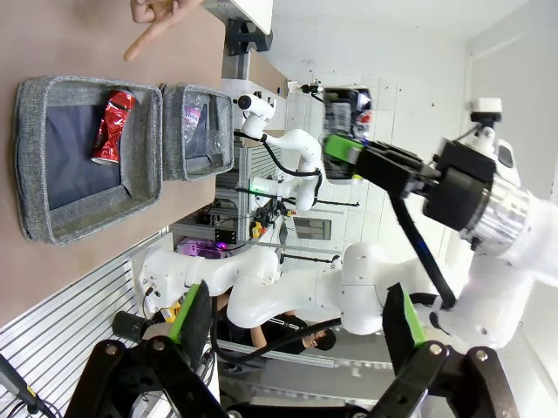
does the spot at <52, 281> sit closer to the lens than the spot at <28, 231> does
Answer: no
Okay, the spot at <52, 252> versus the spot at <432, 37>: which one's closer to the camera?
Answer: The closer one is the spot at <52, 252>.
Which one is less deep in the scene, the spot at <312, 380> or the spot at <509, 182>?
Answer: It looks like the spot at <509, 182> is nearer.
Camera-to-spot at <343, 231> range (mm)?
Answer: That's 3624 mm.
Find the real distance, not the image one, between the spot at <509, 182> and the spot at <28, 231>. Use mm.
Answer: I get 599 mm.
